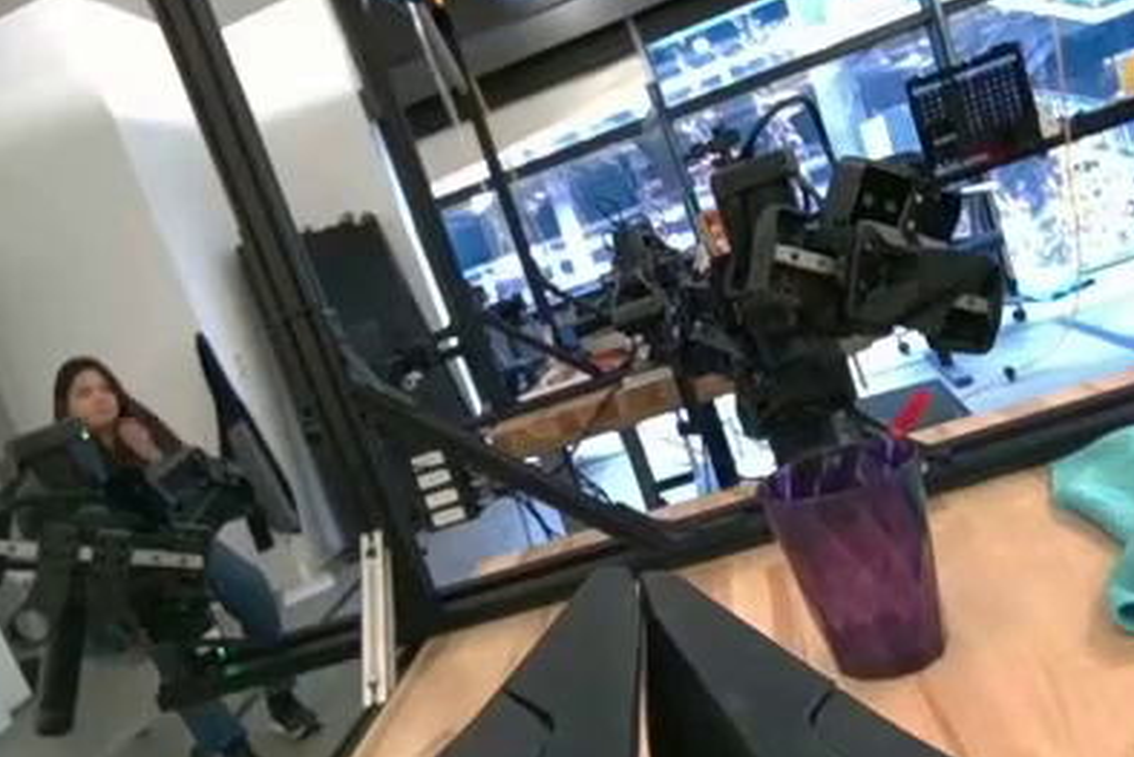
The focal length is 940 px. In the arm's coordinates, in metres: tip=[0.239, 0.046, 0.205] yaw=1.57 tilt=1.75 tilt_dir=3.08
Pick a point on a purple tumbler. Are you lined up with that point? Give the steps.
Purple tumbler: at (844, 499)
Going straight down, the gripper lands: below the picture
Error right in the picture ≈ 0.103 m
Error up in the picture ≈ 0.364 m
Picture right, in the arm's axes = (cos(yaw), sin(yaw)) = (cos(1.57), sin(1.57)) = (0.001, 1.000)
Picture up, in the arm's axes = (-sin(yaw), cos(yaw)) = (-1.000, 0.001)
Move = error right * picture right + error up * picture up = 0.103 * (0.001, 1.000) + 0.364 * (-1.000, 0.001) = (-0.364, 0.103) m
Goal = tip + move = (0.239, 0.046) + (-0.364, 0.103) = (-0.125, 0.149) m
Distance to move = sqrt((-0.364)^2 + 0.103^2) = 0.378 m
Lined up (within 0.02 m)? 0.378 >= 0.02, so no
